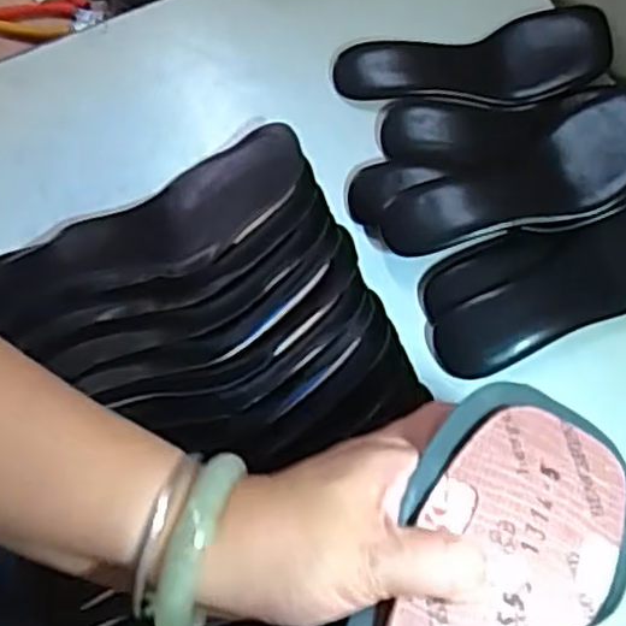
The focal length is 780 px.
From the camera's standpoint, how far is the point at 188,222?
0.545m

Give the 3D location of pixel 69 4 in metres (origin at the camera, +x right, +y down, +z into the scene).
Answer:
(-0.213, -0.272, 0.686)

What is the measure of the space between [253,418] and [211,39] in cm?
31.6

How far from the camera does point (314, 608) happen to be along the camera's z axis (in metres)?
0.305

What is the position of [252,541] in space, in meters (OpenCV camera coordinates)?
(-0.021, 0.082, 0.310)

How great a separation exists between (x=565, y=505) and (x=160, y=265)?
299mm

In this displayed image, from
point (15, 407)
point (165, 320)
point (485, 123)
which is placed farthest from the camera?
point (485, 123)

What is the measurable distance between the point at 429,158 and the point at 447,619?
0.344 meters

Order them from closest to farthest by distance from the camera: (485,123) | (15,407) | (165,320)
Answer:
(15,407), (165,320), (485,123)

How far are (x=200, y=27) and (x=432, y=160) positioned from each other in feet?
0.731

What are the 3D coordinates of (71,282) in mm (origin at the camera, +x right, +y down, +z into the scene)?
(-152, -22, 526)

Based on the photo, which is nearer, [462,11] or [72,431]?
[72,431]

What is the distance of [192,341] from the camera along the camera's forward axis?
0.505 metres

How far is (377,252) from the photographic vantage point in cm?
56.4

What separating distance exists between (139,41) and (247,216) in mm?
204

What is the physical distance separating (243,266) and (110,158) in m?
0.166

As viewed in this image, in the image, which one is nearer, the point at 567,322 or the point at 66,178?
the point at 567,322

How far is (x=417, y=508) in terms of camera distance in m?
0.328

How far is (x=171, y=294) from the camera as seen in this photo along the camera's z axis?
0.518m

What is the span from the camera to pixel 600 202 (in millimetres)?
524

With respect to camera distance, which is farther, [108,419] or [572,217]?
[572,217]

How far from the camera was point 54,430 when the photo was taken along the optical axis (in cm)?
31.8

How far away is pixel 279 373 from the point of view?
487 millimetres
